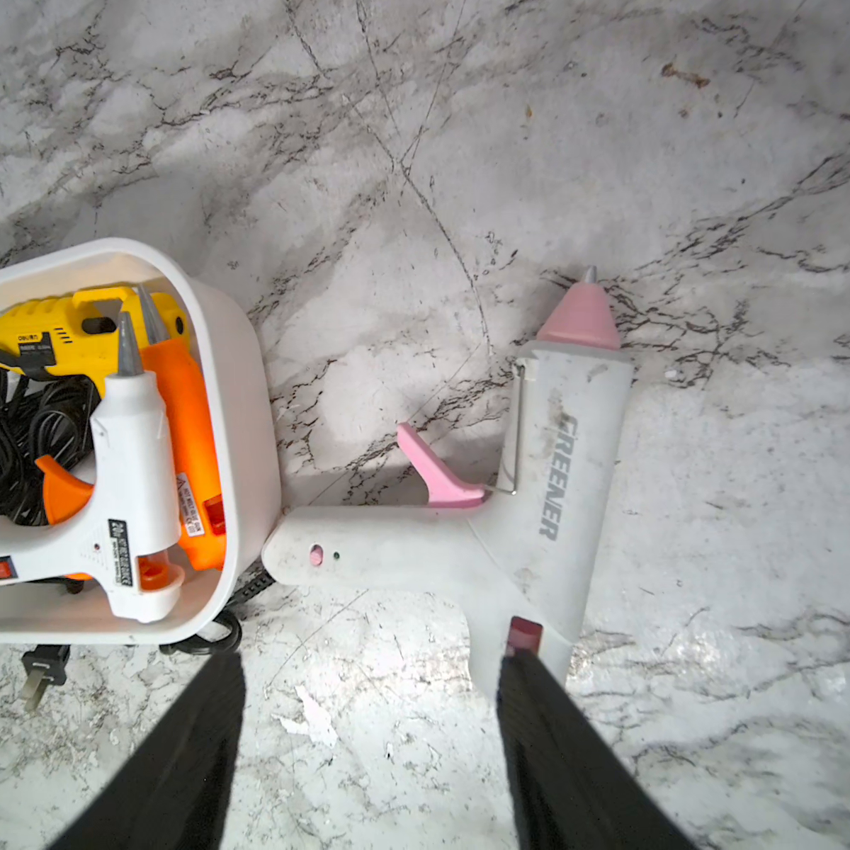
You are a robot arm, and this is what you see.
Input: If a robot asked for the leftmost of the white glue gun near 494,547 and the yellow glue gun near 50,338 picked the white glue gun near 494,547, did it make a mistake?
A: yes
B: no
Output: A
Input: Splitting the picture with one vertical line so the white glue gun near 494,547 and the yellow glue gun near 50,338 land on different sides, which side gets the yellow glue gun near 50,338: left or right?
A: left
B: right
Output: A
